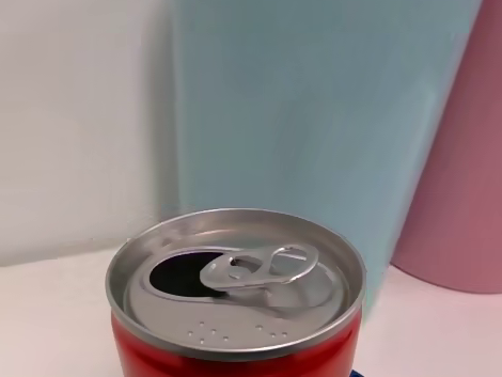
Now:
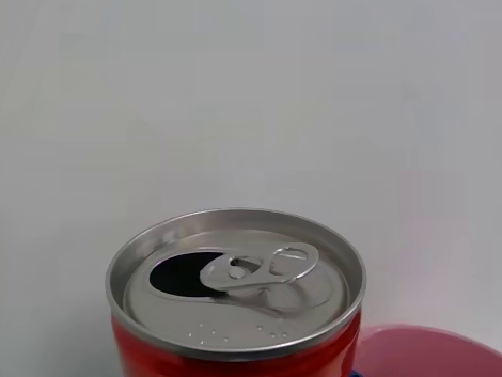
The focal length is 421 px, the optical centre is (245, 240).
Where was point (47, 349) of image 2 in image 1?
out of view
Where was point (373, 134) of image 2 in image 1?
out of view
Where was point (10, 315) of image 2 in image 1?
out of view
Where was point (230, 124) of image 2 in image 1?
out of view
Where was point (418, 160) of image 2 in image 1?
out of view
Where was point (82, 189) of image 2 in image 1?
out of view
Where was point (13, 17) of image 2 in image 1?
out of view
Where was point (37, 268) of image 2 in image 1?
out of view
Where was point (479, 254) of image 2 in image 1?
out of view
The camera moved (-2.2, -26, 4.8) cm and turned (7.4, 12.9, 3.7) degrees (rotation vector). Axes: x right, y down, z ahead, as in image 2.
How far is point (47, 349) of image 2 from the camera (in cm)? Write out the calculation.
In image 1: out of view, so can't triangulate
Estimated depth ≈ 18.2 cm
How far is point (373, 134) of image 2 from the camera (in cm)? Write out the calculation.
In image 1: out of view, so can't triangulate
Estimated depth ≈ 24.9 cm
